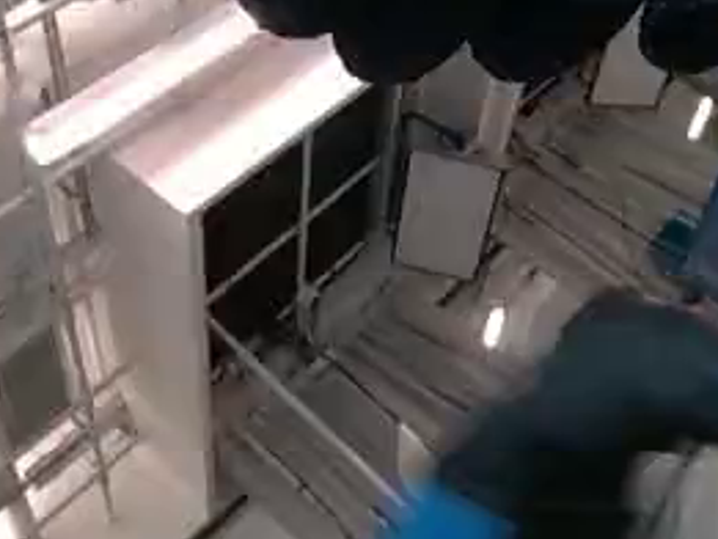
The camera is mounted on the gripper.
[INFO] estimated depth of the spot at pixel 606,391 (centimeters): 24.0
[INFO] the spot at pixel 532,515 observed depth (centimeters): 24.8
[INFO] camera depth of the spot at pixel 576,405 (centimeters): 24.2
